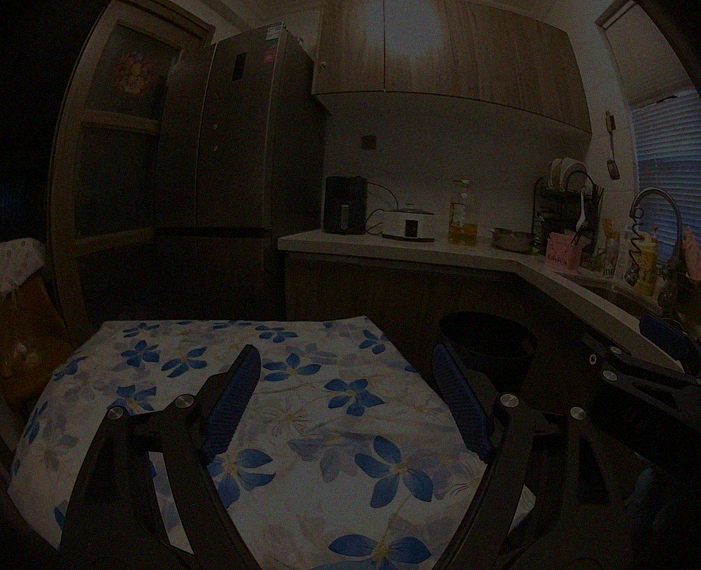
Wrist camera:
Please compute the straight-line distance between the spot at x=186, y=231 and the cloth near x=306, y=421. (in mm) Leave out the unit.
1088
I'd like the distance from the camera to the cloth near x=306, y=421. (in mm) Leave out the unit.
330
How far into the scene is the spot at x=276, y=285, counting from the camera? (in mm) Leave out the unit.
1127
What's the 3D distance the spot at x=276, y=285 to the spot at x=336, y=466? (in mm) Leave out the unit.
932
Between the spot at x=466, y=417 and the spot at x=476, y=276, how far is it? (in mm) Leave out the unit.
1004
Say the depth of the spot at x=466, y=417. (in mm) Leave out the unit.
78
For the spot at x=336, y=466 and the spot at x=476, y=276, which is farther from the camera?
spot at x=476, y=276
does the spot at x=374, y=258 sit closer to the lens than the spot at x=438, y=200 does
Yes
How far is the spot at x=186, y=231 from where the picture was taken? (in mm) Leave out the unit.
1060
